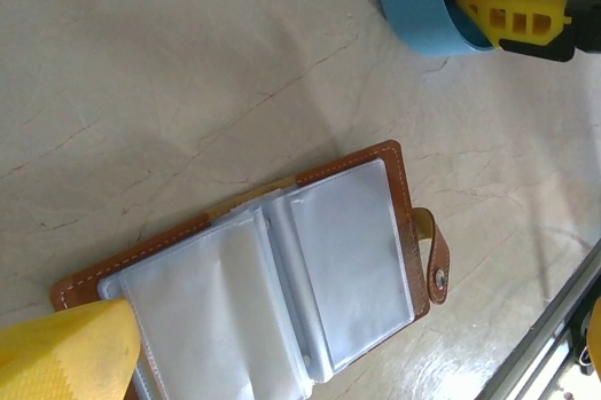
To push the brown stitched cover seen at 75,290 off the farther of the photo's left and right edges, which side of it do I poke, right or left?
Left
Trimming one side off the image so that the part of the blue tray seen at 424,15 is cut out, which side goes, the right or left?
Right
